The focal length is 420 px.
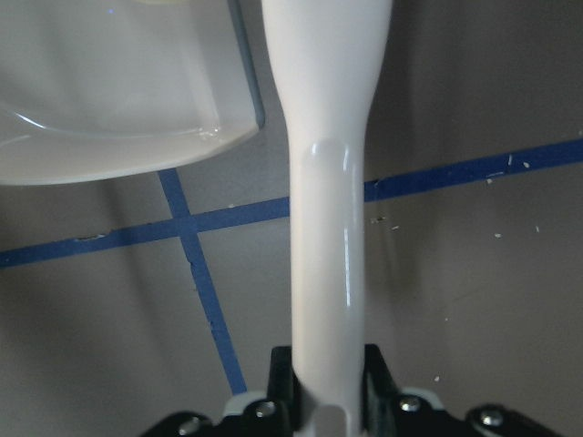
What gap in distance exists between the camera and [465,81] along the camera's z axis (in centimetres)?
17.4

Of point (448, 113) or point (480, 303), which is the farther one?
point (480, 303)

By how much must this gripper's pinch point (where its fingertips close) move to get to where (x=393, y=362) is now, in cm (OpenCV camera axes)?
(4.2, 1.8, 6.5)

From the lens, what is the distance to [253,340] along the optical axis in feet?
0.769

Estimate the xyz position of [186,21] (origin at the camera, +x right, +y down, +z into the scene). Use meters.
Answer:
(-0.045, -0.085, 0.180)

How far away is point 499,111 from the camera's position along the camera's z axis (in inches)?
6.92

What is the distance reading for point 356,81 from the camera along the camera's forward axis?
12.6 cm

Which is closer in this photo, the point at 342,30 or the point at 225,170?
the point at 342,30

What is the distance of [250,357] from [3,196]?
161 millimetres

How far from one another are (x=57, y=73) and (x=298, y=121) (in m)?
0.135

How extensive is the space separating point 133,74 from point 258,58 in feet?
0.188

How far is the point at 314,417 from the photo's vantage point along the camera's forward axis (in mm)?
133

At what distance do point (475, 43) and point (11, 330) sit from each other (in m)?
0.298

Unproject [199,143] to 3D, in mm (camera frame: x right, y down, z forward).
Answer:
(-43, -36, 197)

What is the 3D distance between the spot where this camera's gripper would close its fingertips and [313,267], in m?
0.053

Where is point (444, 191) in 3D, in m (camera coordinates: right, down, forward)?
(0.068, -0.013, 0.190)

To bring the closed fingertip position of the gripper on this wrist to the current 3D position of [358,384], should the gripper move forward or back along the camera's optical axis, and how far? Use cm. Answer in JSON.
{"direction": "back", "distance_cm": 2.5}

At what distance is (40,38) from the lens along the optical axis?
0.629 ft

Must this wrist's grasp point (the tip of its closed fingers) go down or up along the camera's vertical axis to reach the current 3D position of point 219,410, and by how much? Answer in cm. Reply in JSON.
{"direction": "down", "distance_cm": 5.7}

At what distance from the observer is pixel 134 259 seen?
22.8cm

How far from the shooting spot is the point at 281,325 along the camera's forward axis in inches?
8.98

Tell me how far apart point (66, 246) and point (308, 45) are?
0.594 ft

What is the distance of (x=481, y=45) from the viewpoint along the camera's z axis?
0.169 metres

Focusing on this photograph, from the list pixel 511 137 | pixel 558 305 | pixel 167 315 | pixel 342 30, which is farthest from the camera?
pixel 167 315

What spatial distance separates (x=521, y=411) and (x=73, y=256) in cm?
25.7

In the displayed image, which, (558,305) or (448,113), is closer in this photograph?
(448,113)

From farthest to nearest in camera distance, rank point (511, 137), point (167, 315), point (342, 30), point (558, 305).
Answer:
point (167, 315) → point (558, 305) → point (511, 137) → point (342, 30)
